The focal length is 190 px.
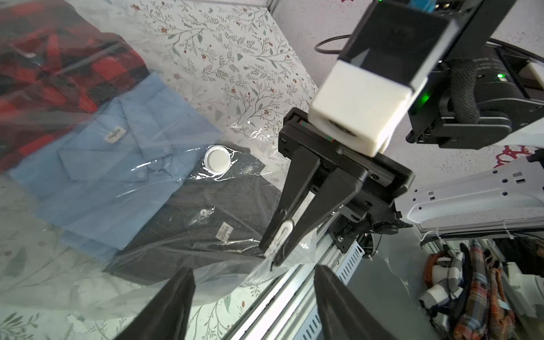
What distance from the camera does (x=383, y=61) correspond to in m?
0.065

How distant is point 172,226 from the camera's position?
32.4cm

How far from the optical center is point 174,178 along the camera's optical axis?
1.156ft

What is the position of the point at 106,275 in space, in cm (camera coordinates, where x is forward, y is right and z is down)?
(26.9, -21.5, 14.3)

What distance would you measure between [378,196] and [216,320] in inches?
12.44

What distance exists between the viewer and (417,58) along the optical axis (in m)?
0.060

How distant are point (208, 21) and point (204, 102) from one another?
271 millimetres

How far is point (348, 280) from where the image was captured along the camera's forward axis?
459mm

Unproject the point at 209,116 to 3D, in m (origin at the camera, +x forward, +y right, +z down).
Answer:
(0.437, -0.112, -0.111)

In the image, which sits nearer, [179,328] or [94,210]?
[179,328]

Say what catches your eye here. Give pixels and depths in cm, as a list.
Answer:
- white zip clip (284, 231): 14.0 cm

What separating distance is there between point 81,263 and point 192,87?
1.190ft

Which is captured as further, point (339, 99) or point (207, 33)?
point (207, 33)

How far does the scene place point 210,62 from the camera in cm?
49.5

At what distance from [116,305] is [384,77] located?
37.5 cm

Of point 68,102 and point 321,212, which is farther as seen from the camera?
point 68,102

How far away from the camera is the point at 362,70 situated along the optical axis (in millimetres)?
68

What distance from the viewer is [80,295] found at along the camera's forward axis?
252 millimetres
